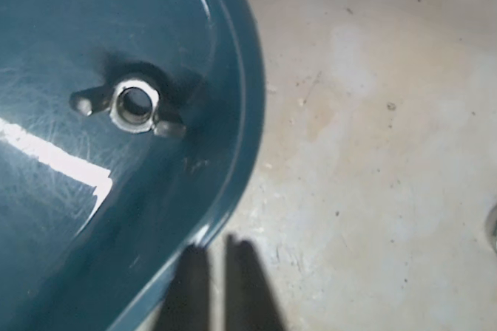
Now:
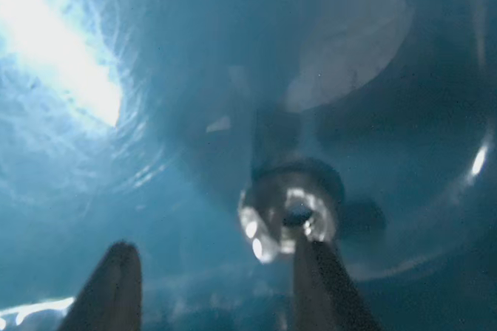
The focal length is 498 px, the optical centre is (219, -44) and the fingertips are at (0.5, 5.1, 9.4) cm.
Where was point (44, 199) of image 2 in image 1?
[14, 180]
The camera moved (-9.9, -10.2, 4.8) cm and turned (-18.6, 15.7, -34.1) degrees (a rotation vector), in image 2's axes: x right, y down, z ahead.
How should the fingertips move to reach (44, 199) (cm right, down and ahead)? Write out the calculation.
Same point in image 1: (14, 180)
Lens distortion: small
Corrected for the turn = (14, 180) rotated by (18.6, -15.7, 34.1) degrees = (-209, -175)
Disparity in y = -175 − 199 = -374 px
Pixels from centre = -175 − (-44) = -131 px
Depth = (focal length × move down − pixels from centre × move ahead) ÷ disparity = (498 × (-10.2) − (-131) × 4.8) ÷ (-374) = (-5079.6 − (-628.8)) ÷ (-374) = -4450.8 ÷ (-374) = 11.9 cm
Right of the camera ≈ -4.2 cm
Down from the camera ≈ 5.4 cm
From the fingertips = (right, down, depth) − fingertips = (-4.2, 5.4, 11.9) − (0.5, 5.1, 9.4) = (-4.7, 0.3, 2.5) cm
If I closed now, would that point be between the fingertips? no
